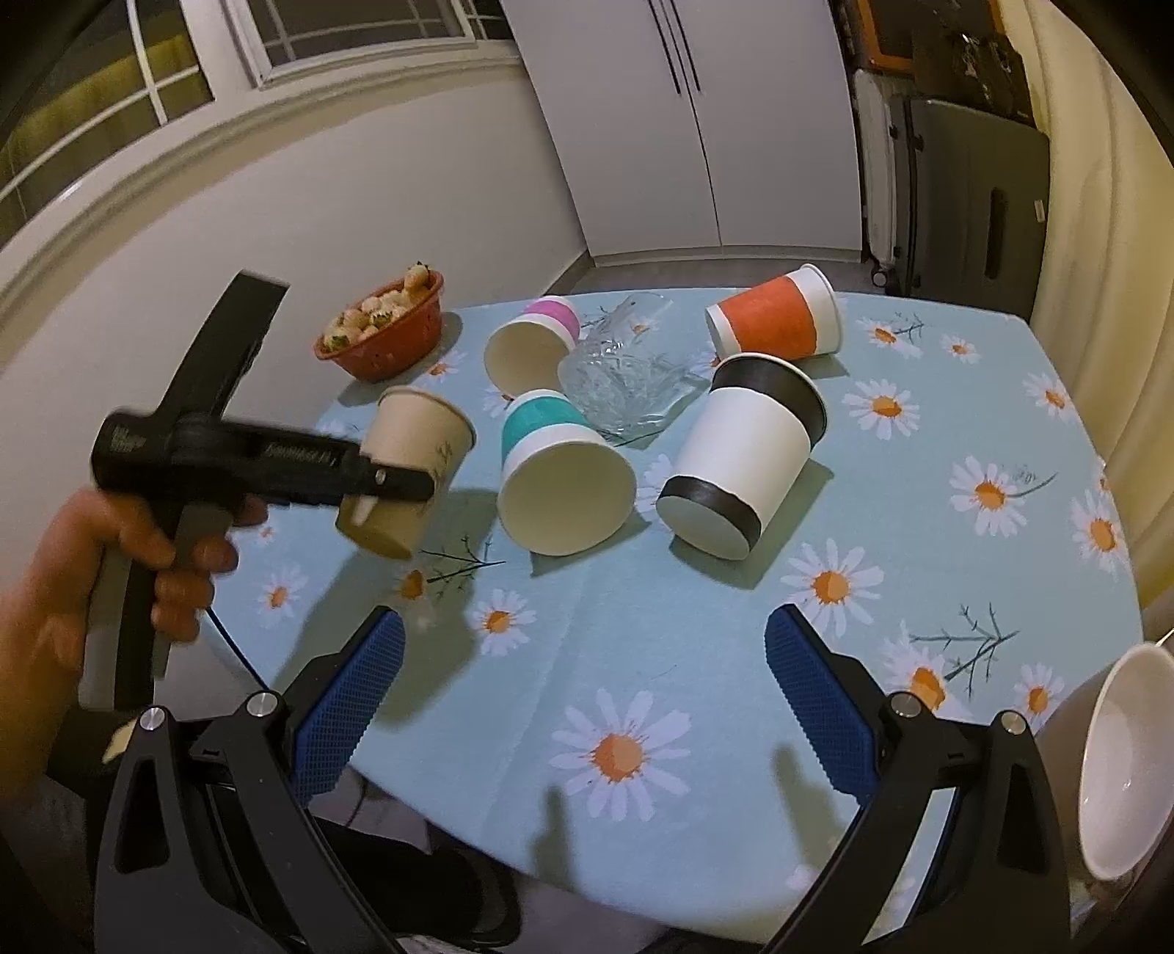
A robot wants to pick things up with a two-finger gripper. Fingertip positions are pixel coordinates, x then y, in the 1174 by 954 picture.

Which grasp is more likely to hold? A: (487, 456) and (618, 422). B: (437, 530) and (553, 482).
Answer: A

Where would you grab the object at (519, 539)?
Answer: [[497, 473], [606, 425]]

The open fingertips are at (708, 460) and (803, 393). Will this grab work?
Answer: No

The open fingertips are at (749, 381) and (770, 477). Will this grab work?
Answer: No

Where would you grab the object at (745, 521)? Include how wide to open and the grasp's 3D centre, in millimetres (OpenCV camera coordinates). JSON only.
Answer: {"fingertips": [[677, 440], [812, 484]], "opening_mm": 80, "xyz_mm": [83, -14, 225]}

